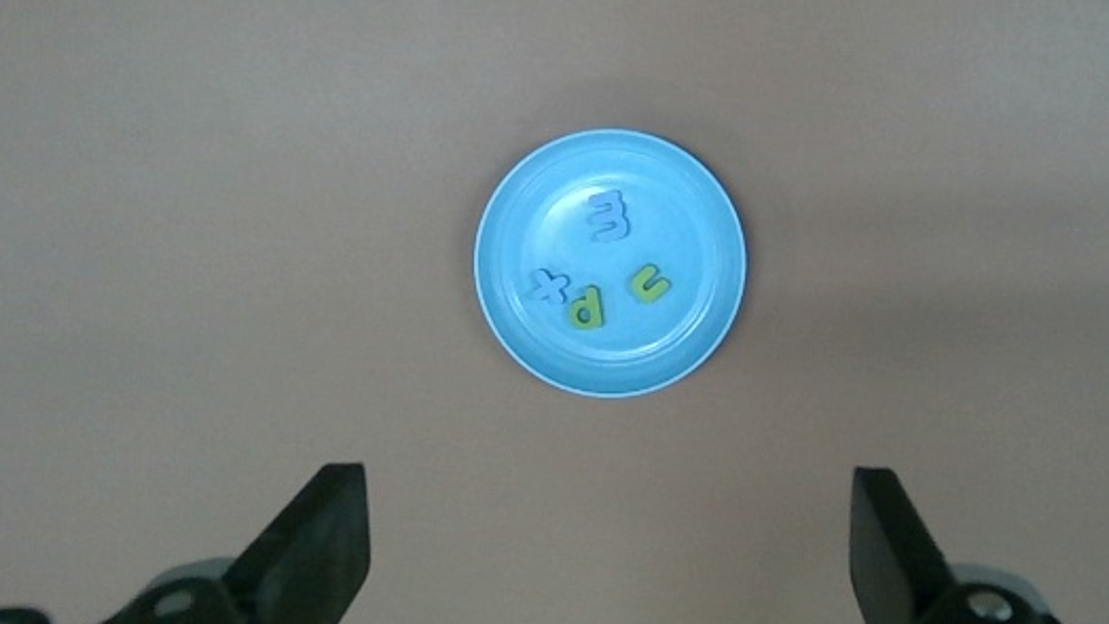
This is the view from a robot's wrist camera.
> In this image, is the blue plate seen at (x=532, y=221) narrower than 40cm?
Yes.
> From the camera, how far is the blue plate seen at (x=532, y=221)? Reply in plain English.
The blue plate seen at (x=532, y=221) sits 62.1cm from the camera.
